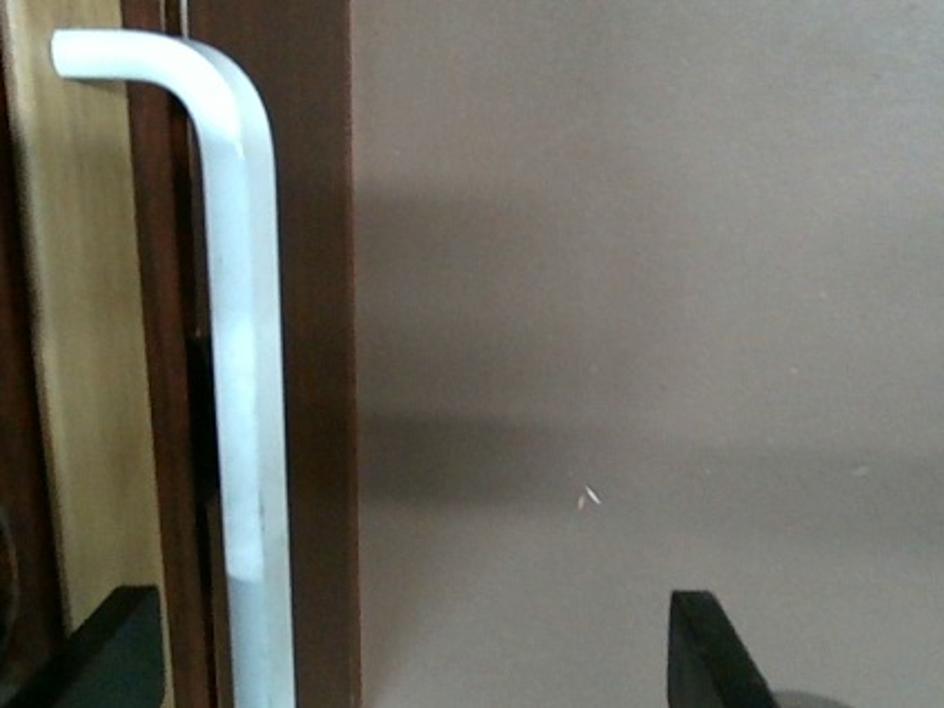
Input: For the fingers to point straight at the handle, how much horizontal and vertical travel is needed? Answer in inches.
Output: left 1.2 inches, up 4.0 inches
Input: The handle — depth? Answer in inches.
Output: approx. 5.3 inches
